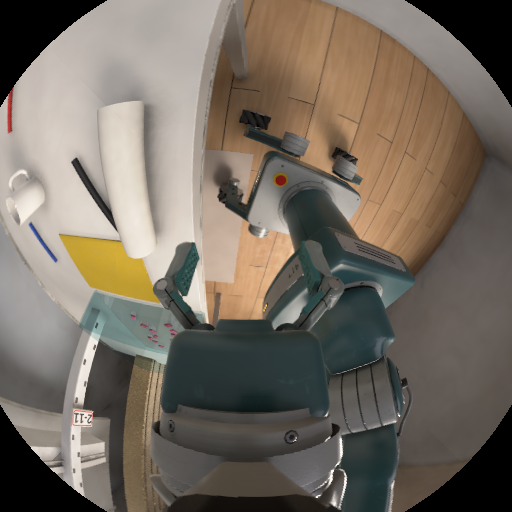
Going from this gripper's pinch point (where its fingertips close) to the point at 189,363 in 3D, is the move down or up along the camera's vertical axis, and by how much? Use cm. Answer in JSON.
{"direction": "down", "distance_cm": 4.0}

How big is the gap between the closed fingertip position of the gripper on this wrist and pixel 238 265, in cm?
131.8

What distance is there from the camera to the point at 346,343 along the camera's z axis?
8.23 inches

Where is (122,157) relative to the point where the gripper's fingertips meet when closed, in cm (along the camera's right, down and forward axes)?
(-14.4, -10.5, 1.8)

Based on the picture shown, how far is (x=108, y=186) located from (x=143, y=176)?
0.048m

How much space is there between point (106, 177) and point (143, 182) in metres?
0.052

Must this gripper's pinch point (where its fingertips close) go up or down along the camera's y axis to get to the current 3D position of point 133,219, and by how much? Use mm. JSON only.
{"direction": "up", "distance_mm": 44}

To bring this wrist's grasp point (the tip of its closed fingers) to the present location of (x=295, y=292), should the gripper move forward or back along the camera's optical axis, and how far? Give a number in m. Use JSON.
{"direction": "forward", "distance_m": 0.141}

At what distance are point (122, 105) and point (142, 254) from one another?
211 millimetres

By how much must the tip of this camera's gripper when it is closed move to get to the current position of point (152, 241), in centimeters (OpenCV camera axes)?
(-15.7, -1.8, 12.7)

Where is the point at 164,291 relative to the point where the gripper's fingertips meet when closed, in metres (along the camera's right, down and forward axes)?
(-0.042, 0.023, -0.037)

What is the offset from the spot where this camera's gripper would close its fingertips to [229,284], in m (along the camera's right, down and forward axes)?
(-0.236, 0.265, 1.481)

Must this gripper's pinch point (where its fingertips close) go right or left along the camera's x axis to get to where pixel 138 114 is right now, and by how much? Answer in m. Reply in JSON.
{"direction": "left", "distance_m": 0.124}

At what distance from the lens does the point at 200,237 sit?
0.351 m

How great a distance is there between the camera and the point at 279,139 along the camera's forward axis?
19.52 inches

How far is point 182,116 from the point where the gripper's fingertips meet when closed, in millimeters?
188

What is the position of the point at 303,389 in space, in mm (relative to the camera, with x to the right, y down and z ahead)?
(14, 40, 42)

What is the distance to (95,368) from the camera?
0.916m

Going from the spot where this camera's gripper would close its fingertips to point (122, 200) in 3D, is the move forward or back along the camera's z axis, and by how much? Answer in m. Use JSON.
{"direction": "forward", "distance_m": 0.050}

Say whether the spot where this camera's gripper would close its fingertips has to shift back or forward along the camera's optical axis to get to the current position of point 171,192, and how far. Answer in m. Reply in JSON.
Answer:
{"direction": "forward", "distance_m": 0.109}
